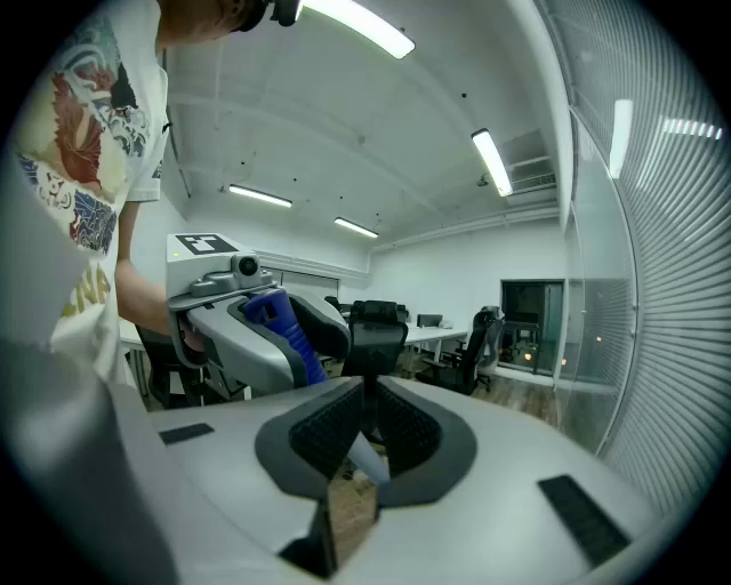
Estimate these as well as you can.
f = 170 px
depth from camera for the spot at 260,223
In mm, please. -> 4248
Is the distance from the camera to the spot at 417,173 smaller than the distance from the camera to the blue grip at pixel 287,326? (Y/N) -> N
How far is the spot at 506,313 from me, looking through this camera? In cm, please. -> 338.4
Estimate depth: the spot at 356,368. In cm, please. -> 155.8
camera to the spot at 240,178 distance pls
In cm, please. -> 323.6
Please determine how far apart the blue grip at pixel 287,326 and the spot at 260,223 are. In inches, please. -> 215.4
